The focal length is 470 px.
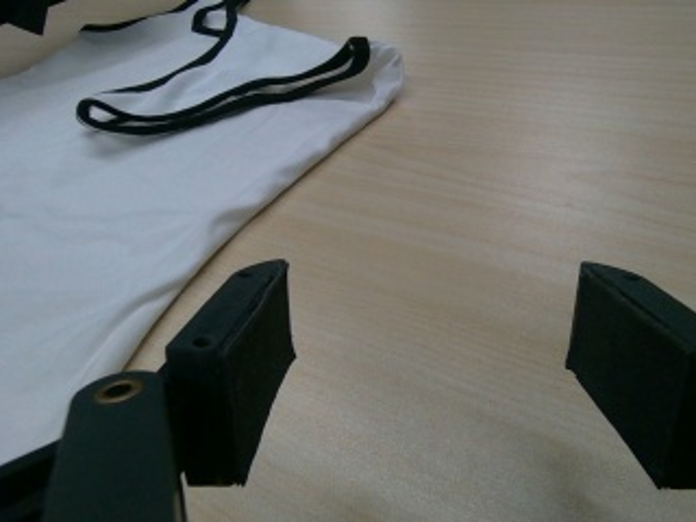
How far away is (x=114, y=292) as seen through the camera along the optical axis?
191 millimetres

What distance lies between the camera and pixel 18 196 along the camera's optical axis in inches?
10.38

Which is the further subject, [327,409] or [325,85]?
[325,85]

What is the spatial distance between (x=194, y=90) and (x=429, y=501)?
292mm

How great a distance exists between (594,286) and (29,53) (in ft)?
1.830

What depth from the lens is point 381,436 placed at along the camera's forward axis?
0.429 ft

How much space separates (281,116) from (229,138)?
1.27 inches

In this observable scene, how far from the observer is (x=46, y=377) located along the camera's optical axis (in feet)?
0.546

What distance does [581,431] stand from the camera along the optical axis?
12.0 cm

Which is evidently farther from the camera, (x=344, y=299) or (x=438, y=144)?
(x=438, y=144)

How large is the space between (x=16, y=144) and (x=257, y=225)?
206 millimetres

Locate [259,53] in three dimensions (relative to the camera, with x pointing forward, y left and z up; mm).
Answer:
(338, 61, 146)

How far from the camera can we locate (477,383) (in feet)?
0.445

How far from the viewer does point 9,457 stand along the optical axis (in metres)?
0.147

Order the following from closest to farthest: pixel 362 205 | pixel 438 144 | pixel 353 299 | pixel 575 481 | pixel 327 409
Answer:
pixel 575 481
pixel 327 409
pixel 353 299
pixel 362 205
pixel 438 144

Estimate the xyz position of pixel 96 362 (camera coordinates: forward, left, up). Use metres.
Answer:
(0.164, 0.083, -0.034)

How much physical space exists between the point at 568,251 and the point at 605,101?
117 mm

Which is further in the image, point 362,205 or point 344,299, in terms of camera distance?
point 362,205

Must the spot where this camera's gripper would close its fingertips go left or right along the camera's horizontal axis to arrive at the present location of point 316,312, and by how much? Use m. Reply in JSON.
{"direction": "left", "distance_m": 0.029}

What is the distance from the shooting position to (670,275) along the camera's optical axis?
14.9 centimetres

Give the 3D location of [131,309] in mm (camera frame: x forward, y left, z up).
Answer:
(178, 78, -18)

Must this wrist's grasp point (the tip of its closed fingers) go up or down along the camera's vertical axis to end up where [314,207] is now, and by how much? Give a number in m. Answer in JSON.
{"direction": "up", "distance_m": 0.030}

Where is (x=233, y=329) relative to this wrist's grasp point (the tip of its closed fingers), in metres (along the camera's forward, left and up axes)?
(-0.037, 0.035, -0.004)

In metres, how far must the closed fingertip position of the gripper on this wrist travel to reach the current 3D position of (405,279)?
0.059

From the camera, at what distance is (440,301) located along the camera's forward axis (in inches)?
6.31

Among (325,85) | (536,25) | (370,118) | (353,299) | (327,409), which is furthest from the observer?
(536,25)

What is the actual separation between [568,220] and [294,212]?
0.114 metres
